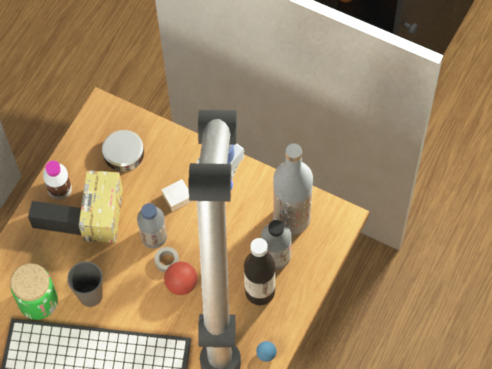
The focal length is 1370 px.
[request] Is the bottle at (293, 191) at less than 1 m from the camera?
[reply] no
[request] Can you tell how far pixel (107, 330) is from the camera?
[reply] 2.68 m
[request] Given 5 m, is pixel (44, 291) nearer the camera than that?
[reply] yes
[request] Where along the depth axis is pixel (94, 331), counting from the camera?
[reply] 2.67 m
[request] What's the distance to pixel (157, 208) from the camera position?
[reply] 2.69 m
